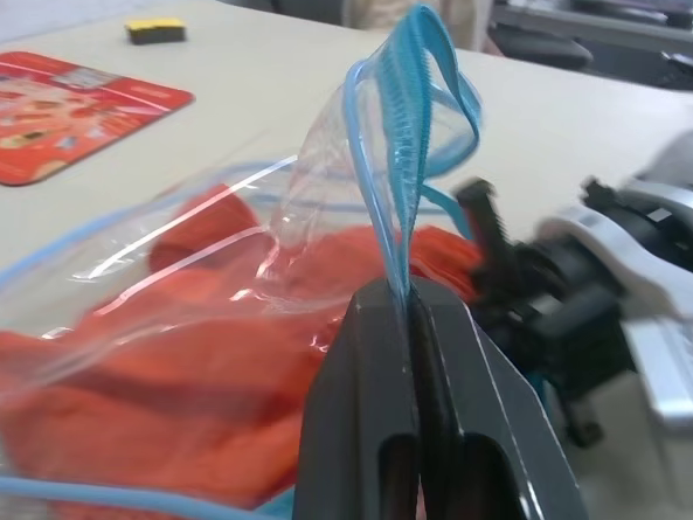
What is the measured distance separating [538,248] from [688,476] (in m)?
0.080

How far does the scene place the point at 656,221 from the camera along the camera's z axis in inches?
6.65

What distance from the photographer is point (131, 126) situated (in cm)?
39.4

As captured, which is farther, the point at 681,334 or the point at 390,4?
the point at 390,4

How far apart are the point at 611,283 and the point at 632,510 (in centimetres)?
8.8

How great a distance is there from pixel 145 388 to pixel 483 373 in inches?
5.03

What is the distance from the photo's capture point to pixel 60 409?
15.4 cm

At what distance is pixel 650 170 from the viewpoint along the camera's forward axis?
0.660ft

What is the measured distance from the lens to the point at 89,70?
0.480m

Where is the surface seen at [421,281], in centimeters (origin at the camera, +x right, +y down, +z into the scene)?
(1.4, 0.4, 8.6)

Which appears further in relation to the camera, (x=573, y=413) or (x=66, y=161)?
(x=66, y=161)

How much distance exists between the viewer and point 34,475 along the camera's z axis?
0.148 m

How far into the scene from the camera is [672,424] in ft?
0.340

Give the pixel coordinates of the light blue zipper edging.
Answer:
(408, 129)

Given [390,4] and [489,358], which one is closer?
[489,358]

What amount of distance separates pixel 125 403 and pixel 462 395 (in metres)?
0.132

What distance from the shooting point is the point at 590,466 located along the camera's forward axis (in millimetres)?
176

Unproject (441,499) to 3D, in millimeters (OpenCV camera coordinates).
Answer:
(13, 33, 62)
